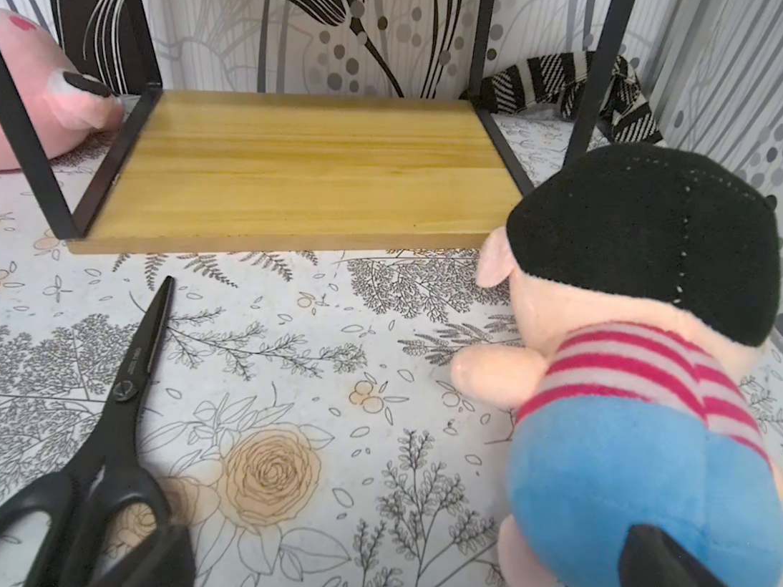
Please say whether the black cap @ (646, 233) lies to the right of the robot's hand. Yes.
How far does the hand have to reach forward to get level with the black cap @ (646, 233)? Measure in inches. 4.3
